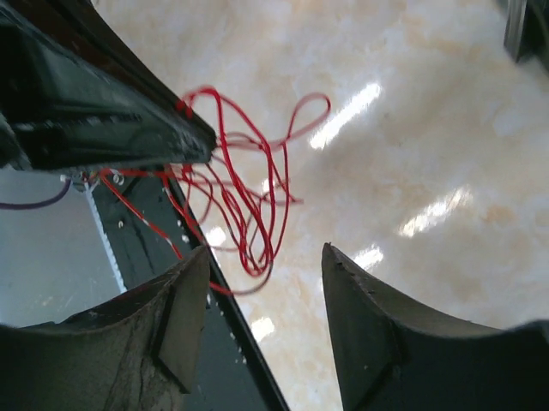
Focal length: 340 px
### Tell me how far into the scene pixel (257, 352) sits, measured from the camera. I need it in m. Answer in a sentence.
Its depth is about 0.292m.

### Depth of pixel (74, 36) from the viewer? I need it in m. Answer in a sentence.
Its depth is about 0.124m.

### Measure pixel (83, 151) to pixel (257, 352), straight line. I need it in m. Answer in a sentence.
The distance is about 0.218m.

### How far away does pixel (83, 151) sit from the point where this was shot? I need it in m. Tell me briefly.
Looks like 0.154m.

### Compared to pixel (392, 205), how much farther from the lens is pixel (118, 210)? I need it in m. Tell me briefly.
Close to 0.166m.

### quick q: pixel (100, 181) under 0.18m from the cam? Return a boolean.
False

